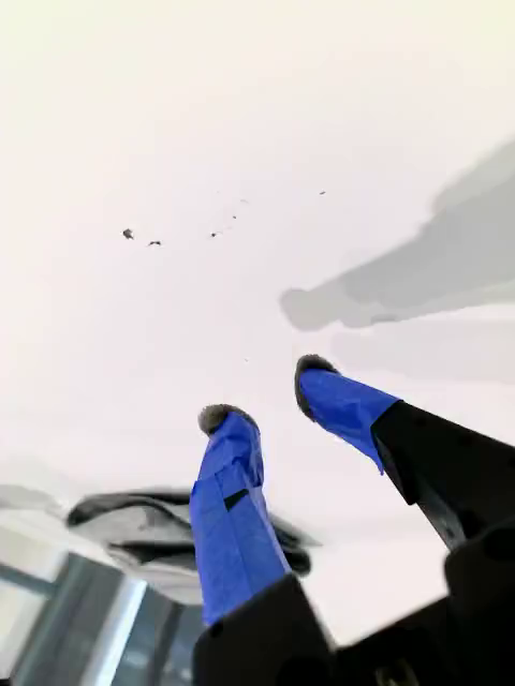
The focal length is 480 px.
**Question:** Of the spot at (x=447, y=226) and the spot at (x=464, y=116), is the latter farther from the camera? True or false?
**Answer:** false

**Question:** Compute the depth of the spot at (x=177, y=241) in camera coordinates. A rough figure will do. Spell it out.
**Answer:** sixteen centimetres

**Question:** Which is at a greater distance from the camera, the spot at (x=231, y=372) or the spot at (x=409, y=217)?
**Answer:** the spot at (x=231, y=372)

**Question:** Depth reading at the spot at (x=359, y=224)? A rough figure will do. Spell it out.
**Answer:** thirteen centimetres

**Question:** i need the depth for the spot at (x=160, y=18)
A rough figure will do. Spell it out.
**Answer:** eleven centimetres

